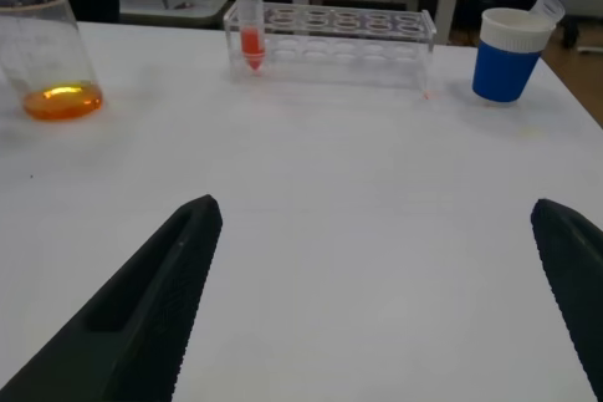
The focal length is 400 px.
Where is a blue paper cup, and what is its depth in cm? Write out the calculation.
Position in the image: (516, 30)
Opposite edges: (478, 51), (536, 60)
Size in pixels = √((536 - 478)² + (60 - 51)²) = 59 px
Actual size ≈ 6.4 cm
Distance from the camera = focal length · actual size / size in pixels = 400 · 6.4 / 59 = 43.4 cm
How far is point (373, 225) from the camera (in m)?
0.330
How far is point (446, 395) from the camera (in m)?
0.234
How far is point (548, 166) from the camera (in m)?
0.408
